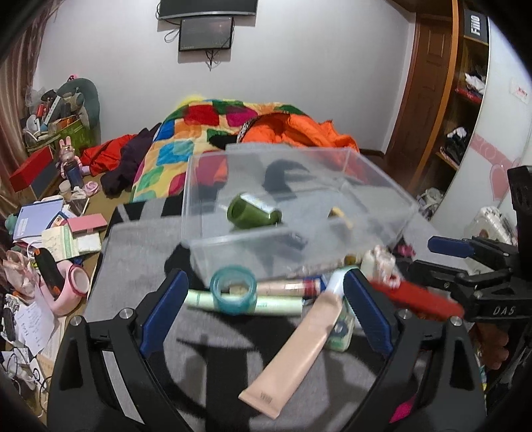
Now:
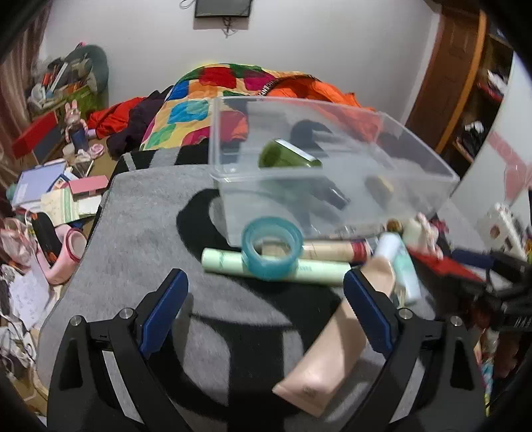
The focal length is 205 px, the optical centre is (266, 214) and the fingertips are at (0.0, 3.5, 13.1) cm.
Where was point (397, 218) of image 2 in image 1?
[354, 253]
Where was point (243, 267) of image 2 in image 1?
[214, 304]
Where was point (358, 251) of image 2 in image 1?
[309, 288]
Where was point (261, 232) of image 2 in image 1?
[227, 277]
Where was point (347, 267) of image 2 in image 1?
[300, 301]
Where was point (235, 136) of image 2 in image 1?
[216, 179]
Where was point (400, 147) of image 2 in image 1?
[365, 180]
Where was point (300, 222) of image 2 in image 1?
[264, 264]
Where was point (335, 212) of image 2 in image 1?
[296, 253]
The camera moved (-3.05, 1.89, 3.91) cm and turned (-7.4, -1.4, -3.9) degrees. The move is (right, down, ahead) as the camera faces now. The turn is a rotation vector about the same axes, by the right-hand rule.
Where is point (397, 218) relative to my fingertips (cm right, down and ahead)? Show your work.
Same point in image 1: (354, 253)
Lens distortion: too large to triangulate
Depth ≈ 18.5 cm
Right of the camera ≈ 13.9 cm
Down from the camera ≈ 0.5 cm
Offset = (right, down, depth) - fingertips = (13.9, 0.5, 18.5) - (0.0, 3.5, 13.1) = (13.9, -3.0, 5.4) cm
Between the fingers? no
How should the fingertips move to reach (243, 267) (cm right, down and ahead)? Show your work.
Same point in image 1: (214, 304)
Lens distortion: too large to triangulate
Depth ≈ 13.6 cm
Right of the camera = (x - centre x) × depth / focal length = (243 - 266) × 13.6 / 205 = -1.5 cm
Down from the camera = (y - centre y) × depth / focal length = (267 - 214) × 13.6 / 205 = 3.5 cm
Offset = (right, down, depth) - fingertips = (-1.5, 3.5, 13.6) - (0.0, 3.5, 13.1) = (-1.5, 0.0, 0.5) cm
Between the fingers? maybe
